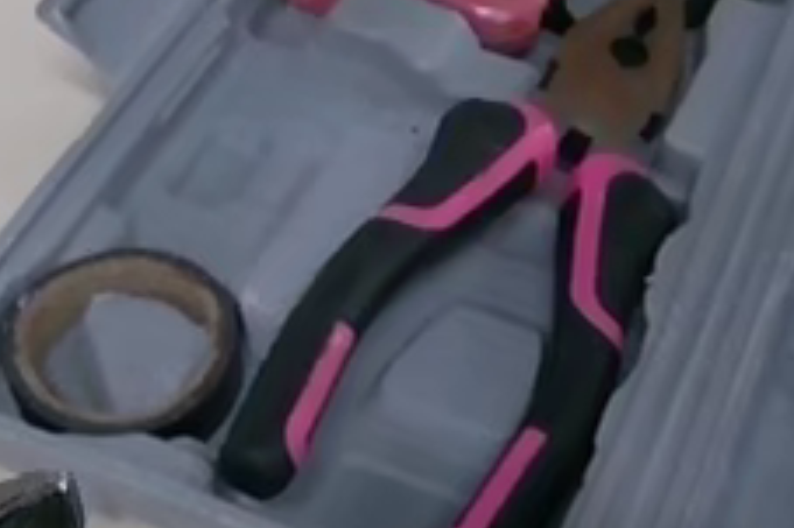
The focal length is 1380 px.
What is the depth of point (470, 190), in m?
0.265
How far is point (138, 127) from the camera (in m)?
0.275
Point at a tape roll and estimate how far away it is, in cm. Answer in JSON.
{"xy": [50, 312], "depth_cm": 25.2}
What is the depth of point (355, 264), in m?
0.255
